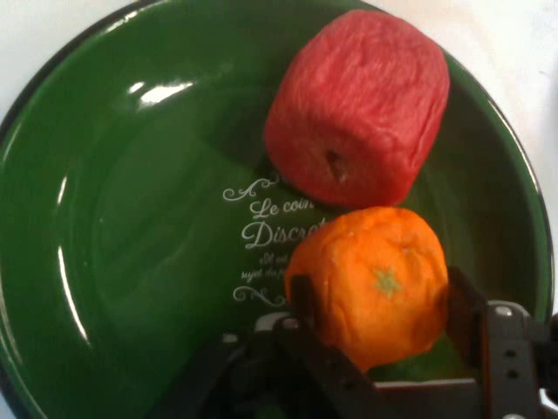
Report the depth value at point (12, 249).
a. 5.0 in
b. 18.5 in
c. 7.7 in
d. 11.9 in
c.
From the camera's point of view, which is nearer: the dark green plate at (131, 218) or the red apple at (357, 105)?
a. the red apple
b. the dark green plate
a.
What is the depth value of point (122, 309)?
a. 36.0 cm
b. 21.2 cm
b.
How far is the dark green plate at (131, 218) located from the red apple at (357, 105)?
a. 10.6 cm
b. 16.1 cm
a.
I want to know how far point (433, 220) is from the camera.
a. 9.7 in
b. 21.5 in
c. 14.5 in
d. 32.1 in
a.
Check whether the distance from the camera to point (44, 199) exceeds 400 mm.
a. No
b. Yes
a.
